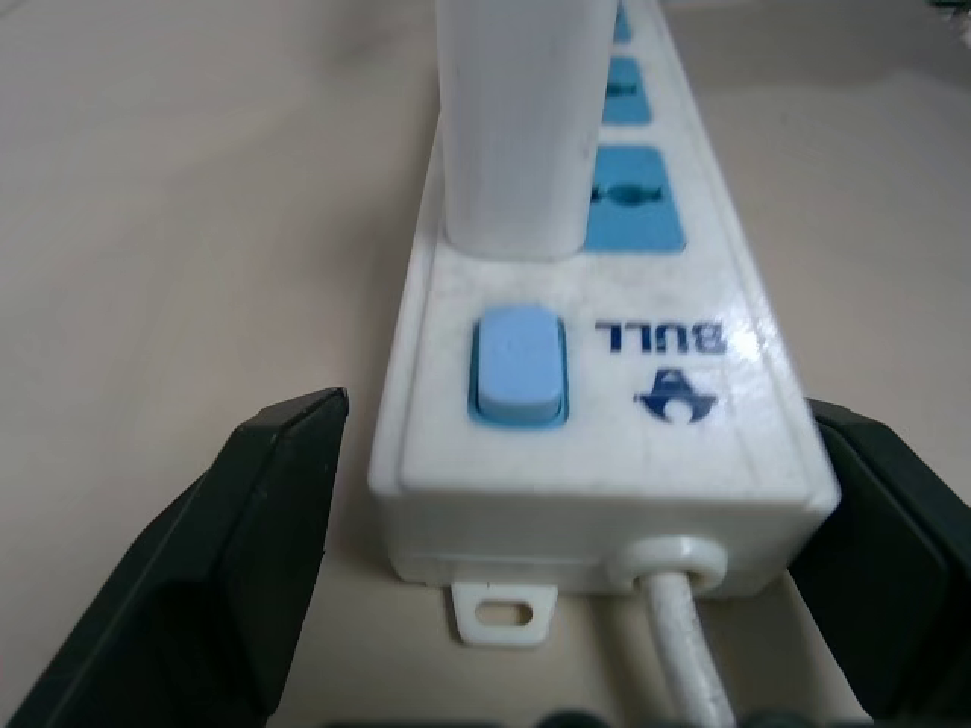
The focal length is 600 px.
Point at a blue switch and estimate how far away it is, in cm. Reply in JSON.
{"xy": [521, 364], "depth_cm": 8.1}
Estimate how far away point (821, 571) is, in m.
0.079
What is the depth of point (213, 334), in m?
0.133
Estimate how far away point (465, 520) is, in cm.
7.9
